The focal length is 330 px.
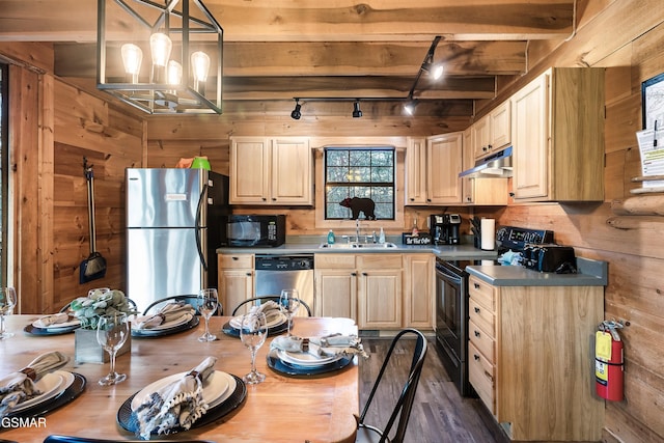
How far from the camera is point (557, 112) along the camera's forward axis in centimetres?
192

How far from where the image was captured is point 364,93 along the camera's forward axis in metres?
3.31

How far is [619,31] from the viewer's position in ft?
5.89

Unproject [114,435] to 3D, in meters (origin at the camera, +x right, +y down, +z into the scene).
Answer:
(-0.53, 0.52, 0.81)

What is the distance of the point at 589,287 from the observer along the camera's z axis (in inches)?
75.1

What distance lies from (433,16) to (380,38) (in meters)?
0.36

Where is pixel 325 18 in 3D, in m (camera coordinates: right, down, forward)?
(-0.04, -1.28, 2.07)

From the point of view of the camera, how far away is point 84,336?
120 cm

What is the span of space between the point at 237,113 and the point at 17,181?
7.20 ft

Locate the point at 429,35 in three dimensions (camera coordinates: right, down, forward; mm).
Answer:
(626, -1198, 2129)

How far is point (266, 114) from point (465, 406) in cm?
353

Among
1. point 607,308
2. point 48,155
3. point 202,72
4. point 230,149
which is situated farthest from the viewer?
point 230,149

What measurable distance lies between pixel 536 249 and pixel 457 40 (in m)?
1.61

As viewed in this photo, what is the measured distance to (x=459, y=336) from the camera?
2.43 metres

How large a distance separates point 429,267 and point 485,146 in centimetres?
127

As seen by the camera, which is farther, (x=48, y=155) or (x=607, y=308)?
(x=48, y=155)

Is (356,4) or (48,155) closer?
(356,4)

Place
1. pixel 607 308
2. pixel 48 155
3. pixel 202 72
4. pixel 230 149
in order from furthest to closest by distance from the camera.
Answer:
pixel 230 149, pixel 48 155, pixel 607 308, pixel 202 72

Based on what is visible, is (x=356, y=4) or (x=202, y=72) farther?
(x=356, y=4)

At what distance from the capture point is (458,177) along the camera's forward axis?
3.57 meters

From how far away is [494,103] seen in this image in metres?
3.37

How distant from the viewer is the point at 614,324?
178 centimetres

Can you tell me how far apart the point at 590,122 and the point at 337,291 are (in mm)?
2414
